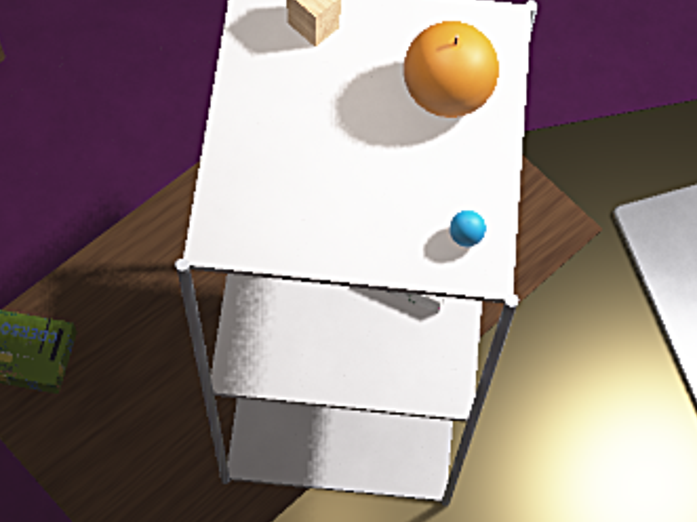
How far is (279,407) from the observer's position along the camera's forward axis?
152.2 centimetres

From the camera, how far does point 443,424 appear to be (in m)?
1.518

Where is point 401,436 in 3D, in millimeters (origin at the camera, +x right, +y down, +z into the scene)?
(57, 192, 1510)

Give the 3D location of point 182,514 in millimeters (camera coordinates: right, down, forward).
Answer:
(-176, 268, 1476)

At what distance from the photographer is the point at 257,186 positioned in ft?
3.370

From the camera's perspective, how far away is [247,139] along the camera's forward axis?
3.423 ft

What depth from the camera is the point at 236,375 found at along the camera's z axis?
125.0 cm

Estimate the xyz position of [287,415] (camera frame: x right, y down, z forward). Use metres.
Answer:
(-0.066, 0.169, 1.518)

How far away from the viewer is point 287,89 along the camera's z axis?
3.488 feet

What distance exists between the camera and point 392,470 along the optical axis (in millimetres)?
1494

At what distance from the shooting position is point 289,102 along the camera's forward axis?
41.67 inches

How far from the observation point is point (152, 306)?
157.7 cm
